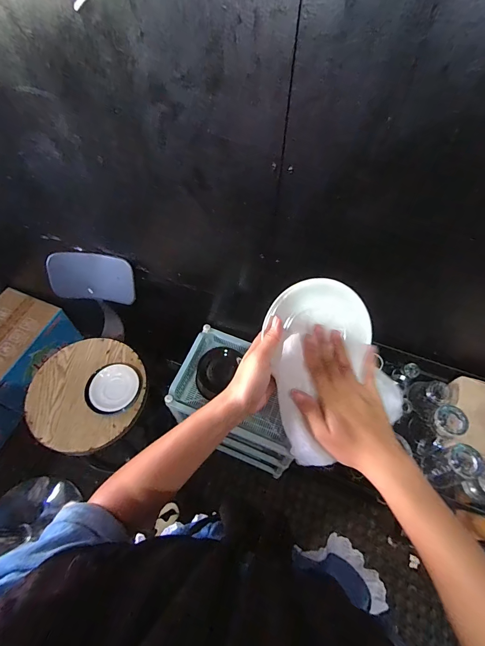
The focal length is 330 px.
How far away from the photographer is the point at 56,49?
514 mm

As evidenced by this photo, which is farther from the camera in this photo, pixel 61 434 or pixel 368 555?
pixel 61 434

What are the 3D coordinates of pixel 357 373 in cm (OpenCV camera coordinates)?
(13.7, 6.1, 39.8)

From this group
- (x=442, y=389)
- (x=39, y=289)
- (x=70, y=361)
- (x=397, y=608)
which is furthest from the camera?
(x=39, y=289)

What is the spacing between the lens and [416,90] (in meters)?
0.399

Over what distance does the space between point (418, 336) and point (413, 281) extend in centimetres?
15.4

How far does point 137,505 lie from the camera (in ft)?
1.193

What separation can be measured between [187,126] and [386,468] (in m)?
0.561

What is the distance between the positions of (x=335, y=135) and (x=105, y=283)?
771 millimetres

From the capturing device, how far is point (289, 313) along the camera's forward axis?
0.386 m

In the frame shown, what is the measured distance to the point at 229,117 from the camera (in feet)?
1.676

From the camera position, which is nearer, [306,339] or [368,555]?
[306,339]

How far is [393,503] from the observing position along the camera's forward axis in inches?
12.99

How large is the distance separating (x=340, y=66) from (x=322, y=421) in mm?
426

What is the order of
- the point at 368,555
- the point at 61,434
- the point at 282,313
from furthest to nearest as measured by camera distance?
the point at 61,434 > the point at 368,555 > the point at 282,313

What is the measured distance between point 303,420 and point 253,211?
0.427m

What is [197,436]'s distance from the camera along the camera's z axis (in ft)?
1.203

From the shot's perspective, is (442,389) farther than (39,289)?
No

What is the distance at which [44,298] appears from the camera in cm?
140.6

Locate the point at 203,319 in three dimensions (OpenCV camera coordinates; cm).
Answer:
(-13.1, -1.1, 110.3)

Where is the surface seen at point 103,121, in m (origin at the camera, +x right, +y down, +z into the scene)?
(-0.245, -0.356, 0.588)

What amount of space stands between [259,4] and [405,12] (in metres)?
0.160

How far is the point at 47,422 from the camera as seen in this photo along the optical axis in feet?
3.113
